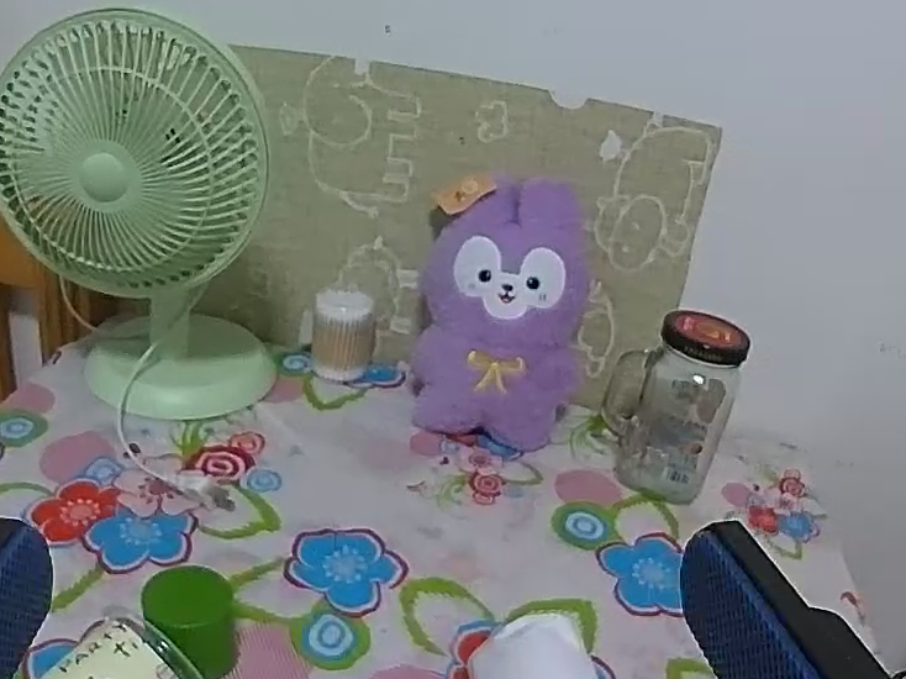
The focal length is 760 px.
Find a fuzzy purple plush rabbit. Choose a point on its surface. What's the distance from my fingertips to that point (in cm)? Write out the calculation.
Where the fingertips would meet: at (371, 519), depth ≈ 12.9 cm
Fuzzy purple plush rabbit: at (500, 319), depth ≈ 59.6 cm
Forward = object depth − fingertip depth = 59.6 − 12.9 = 46.7 cm
Right of the fingertips ≈ 10.6 cm
Down from the fingertips ≈ -2.9 cm
Straight-line distance = √(forward² + right² + down²) = √(46.7² + 10.6² + (-2.9)²) = 48.0 cm
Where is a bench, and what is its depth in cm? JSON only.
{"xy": [779, 454], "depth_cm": 64.6}
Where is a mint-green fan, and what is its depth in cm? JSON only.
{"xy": [130, 208], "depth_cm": 49.7}
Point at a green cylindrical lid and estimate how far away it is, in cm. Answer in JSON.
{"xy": [191, 620], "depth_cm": 35.7}
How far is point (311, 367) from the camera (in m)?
0.719
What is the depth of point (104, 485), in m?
0.514
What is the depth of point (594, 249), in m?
0.656
